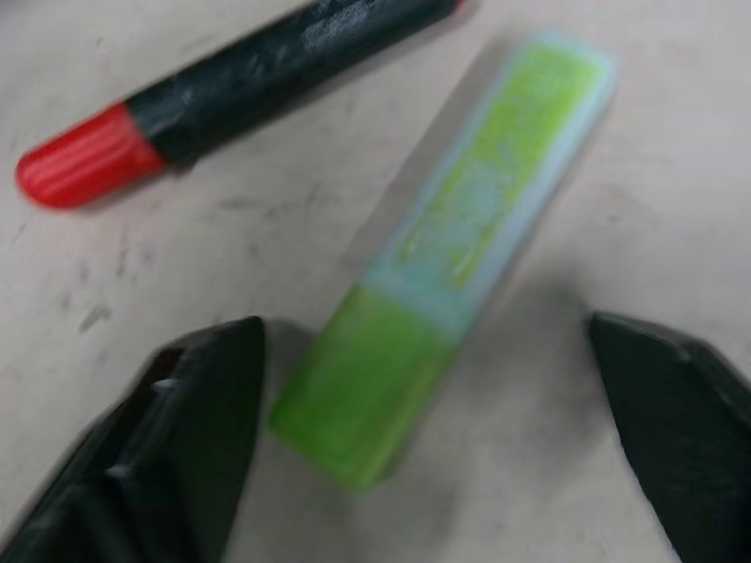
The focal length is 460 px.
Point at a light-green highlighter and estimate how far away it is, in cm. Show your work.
Pixel: (451, 241)
Endpoints: (315, 460), (583, 50)
Size in the image = √((583 − 315)² + (460 − 50)²) = 490 px
Physical size ≈ 10.8 cm
Distance from the camera = focal length × physical size ÷ size in the image = 460 × 10.8 ÷ 490 = 10.1 cm
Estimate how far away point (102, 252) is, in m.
0.115
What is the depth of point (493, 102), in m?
0.104
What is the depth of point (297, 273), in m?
0.108
